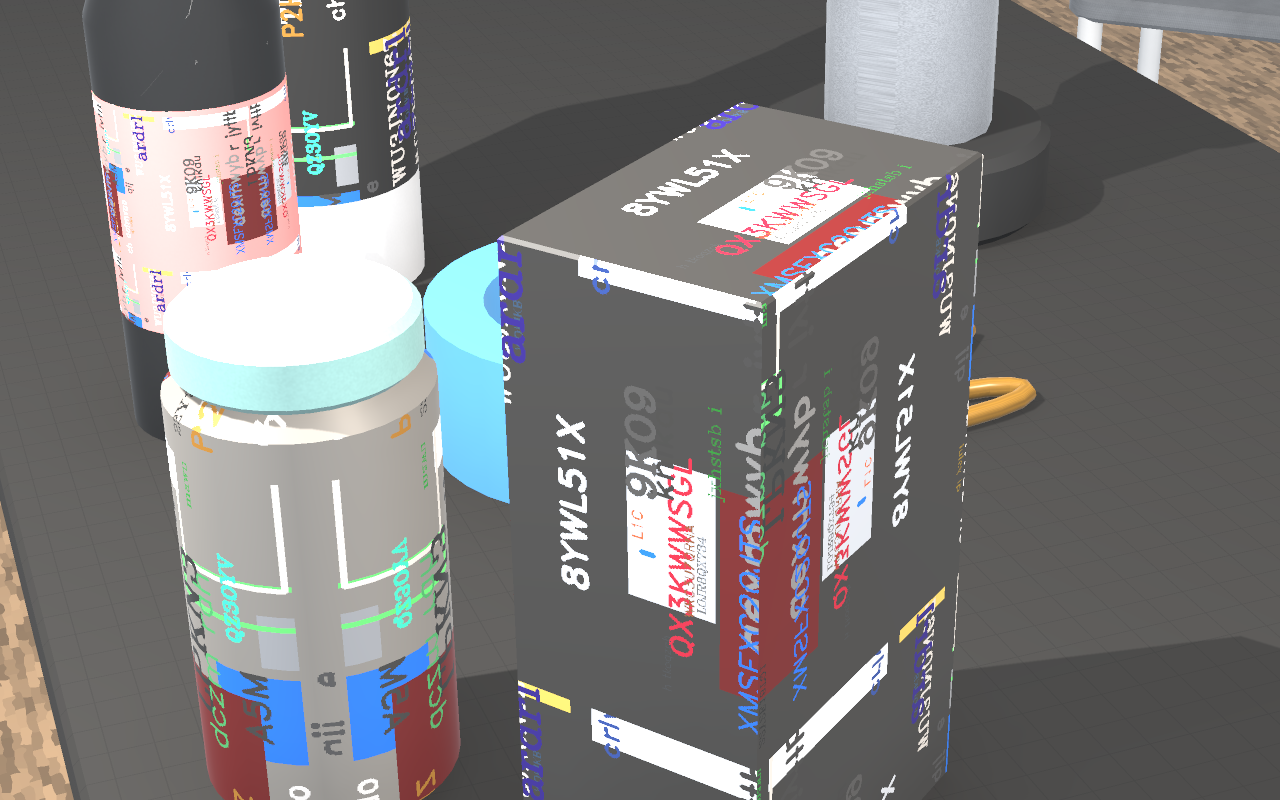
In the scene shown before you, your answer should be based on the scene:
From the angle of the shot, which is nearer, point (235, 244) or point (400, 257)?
point (235, 244)

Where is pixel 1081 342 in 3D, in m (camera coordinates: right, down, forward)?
(0.155, -0.020, 0.791)

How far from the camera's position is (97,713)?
60.0 centimetres

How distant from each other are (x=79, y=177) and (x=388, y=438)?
48.4cm

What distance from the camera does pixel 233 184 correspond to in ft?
2.278

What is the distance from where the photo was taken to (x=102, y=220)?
903 millimetres

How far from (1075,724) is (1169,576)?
82mm

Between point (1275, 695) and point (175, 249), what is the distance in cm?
35.2

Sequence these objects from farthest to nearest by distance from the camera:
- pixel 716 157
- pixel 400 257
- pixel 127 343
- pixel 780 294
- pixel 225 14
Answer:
pixel 400 257 → pixel 127 343 → pixel 225 14 → pixel 716 157 → pixel 780 294

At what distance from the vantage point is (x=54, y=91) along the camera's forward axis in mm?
1042

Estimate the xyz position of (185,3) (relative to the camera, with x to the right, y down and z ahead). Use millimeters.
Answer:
(-135, -118, 668)

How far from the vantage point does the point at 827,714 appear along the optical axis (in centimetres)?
49.8

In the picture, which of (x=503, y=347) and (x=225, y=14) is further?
(x=225, y=14)

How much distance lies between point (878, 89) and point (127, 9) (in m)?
0.308

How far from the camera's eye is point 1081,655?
2.027 feet

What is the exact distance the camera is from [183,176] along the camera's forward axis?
0.689 m

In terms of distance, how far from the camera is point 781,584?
462 mm
